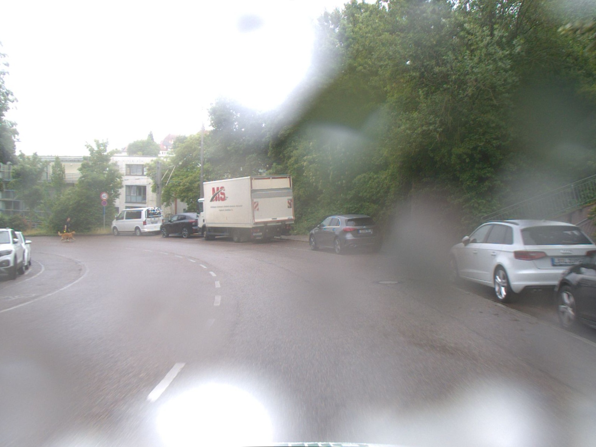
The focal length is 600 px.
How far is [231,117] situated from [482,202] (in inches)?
1569

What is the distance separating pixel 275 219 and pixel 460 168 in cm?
1212

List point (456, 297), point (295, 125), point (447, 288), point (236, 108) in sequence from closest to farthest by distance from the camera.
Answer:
point (456, 297)
point (447, 288)
point (295, 125)
point (236, 108)

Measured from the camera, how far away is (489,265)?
11696 mm

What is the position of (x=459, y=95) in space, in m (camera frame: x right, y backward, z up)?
(5.38, -20.17, 4.08)

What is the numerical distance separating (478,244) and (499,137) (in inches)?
402

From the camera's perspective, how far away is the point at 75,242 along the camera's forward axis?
41621mm

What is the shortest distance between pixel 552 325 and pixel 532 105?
13.9 metres

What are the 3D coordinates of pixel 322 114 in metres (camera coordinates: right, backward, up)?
(1.68, -42.13, 7.30)

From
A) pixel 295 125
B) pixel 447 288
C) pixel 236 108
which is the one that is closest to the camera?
pixel 447 288

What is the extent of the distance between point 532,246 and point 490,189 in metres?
11.6

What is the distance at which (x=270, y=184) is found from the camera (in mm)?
31739

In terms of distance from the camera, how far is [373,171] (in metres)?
29.4

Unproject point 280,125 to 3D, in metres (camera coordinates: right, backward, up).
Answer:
(-1.19, -41.74, 6.50)

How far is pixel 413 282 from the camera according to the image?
525 inches

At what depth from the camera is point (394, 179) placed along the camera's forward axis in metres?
27.3

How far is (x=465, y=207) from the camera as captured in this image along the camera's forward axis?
2195cm

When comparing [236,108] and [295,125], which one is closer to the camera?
[295,125]

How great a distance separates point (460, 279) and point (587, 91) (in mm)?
5804

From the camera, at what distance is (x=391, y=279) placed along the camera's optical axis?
551 inches

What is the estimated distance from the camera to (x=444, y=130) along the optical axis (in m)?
21.9

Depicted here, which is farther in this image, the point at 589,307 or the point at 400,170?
the point at 400,170

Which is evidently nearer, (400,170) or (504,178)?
(504,178)
